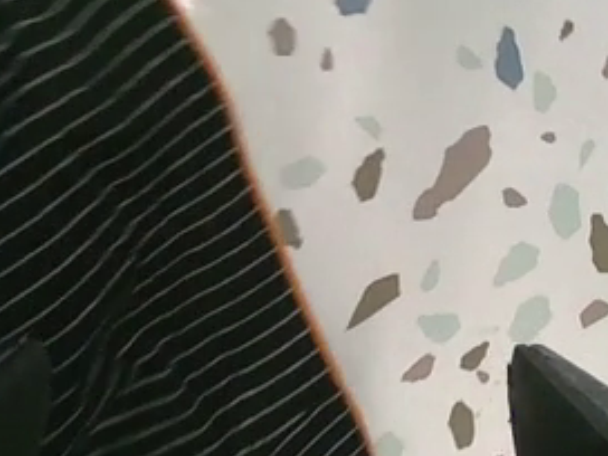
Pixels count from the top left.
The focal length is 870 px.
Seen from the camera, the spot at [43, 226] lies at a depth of 6.6in.
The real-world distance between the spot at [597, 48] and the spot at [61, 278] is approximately 6.3in.
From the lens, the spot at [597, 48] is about 9.5in away.
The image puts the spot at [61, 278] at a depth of 6.7in.
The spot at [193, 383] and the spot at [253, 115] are 2.4in apart.
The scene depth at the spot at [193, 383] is 7.5in.
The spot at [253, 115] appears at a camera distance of 7.7in.
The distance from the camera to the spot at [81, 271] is 6.8in.
